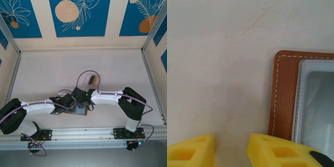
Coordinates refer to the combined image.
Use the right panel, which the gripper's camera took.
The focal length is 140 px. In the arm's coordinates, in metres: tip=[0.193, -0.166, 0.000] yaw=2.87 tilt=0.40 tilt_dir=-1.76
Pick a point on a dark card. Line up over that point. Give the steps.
Dark card: at (329, 107)
Where the gripper would land: (235, 138)
Gap right in the picture: about 0.054 m
Gap up in the picture: about 0.022 m
Picture right, in the arm's axes = (cos(yaw), sin(yaw)) = (cos(2.87), sin(2.87)) = (-0.963, 0.268)
Picture up, in the arm's axes = (-sin(yaw), cos(yaw)) = (-0.268, -0.963)
Move = gap right * picture right + gap up * picture up = 0.054 * (-0.963, 0.268) + 0.022 * (-0.268, -0.963) = (-0.058, -0.007) m
Target = tip + move = (0.193, -0.166) + (-0.058, -0.007) = (0.135, -0.173) m
Distance to move = sqrt((-0.058)^2 + (-0.007)^2) = 0.058 m
Already lined up (within 0.02 m)? 0.058 >= 0.02, so no
